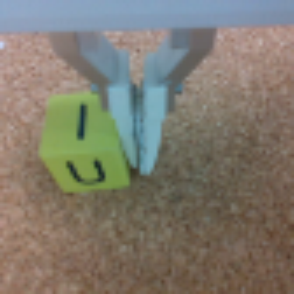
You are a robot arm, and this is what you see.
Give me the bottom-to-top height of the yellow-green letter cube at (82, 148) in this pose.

0.028 m

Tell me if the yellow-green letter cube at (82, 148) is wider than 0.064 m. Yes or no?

no

